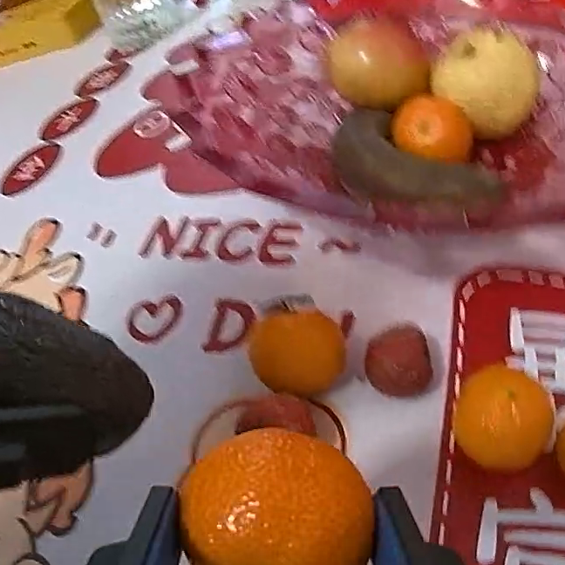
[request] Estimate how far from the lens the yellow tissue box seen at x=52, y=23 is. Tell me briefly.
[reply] 48.9 cm or so.
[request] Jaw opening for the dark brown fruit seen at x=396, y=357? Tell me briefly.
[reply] My estimate is 2.7 cm.
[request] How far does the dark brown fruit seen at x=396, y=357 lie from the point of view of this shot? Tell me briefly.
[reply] 20.9 cm.
